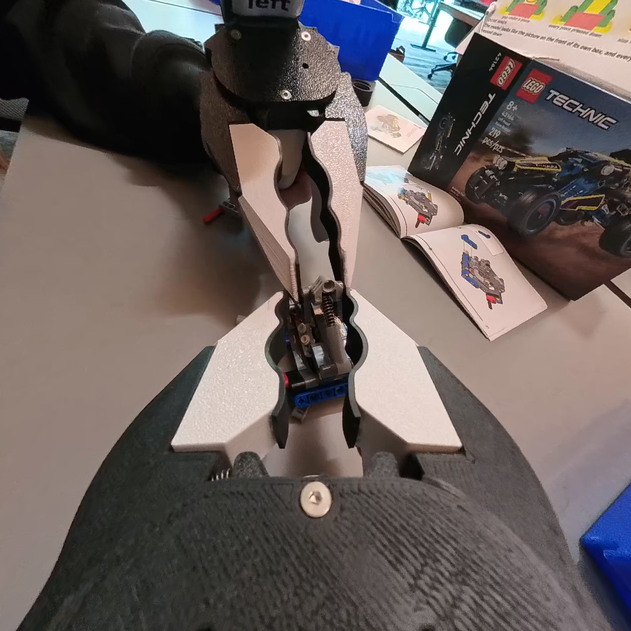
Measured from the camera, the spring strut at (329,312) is 0.147 metres away.
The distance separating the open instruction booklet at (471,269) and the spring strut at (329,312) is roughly 0.197 metres.
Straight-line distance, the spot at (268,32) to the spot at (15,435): 0.251 metres.
